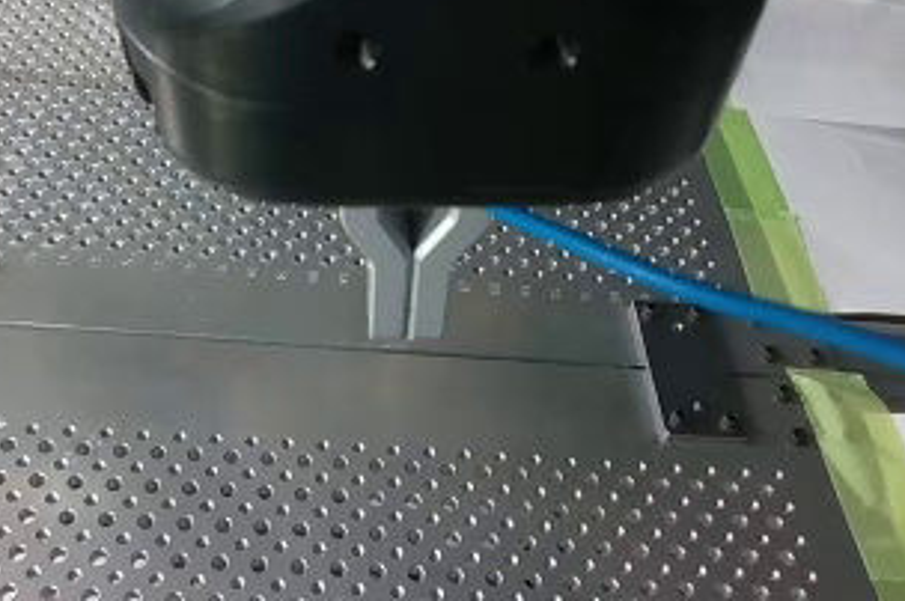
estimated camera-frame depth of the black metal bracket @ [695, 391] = 548 mm.
